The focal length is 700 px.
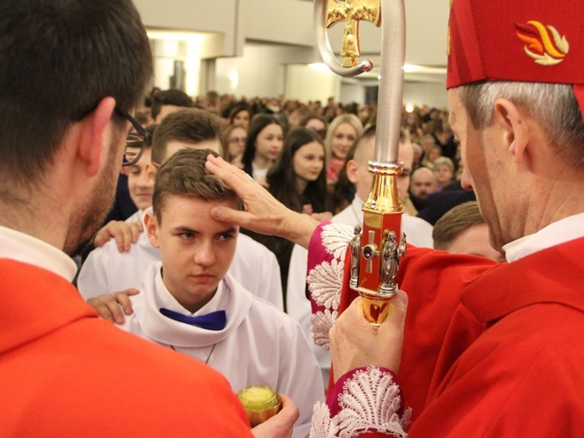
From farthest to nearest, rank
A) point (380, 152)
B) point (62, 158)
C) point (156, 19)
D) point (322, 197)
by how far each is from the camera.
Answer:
point (156, 19)
point (322, 197)
point (380, 152)
point (62, 158)

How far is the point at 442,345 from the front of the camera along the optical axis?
5.53ft

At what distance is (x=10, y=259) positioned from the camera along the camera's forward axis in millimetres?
1045

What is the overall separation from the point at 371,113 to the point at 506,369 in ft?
38.6

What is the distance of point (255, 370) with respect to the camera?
8.02ft

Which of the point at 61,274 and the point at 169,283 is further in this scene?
the point at 169,283

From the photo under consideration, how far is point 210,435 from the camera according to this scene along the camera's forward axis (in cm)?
103

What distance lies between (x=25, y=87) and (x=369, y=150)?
3289mm

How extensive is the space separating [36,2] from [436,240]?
2.41 meters

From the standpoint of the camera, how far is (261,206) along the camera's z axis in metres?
2.23

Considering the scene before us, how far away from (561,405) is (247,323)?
4.92 feet

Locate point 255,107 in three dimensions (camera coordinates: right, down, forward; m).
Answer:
(-0.64, -1.94, 12.21)

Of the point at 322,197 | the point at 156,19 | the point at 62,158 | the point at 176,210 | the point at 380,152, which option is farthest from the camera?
the point at 156,19

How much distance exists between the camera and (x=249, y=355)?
2.45 meters

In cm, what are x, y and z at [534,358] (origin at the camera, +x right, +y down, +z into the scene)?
(40, 23, 116)

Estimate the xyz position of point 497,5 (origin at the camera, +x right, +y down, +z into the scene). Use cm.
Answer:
(40, -42, 138)

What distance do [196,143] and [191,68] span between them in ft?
48.6

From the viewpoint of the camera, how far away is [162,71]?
723 inches

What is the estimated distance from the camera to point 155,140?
3573mm

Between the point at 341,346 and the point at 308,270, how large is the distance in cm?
57

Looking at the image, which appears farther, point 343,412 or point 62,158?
point 343,412

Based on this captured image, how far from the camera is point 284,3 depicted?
17203mm

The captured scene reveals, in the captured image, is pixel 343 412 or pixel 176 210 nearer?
pixel 343 412
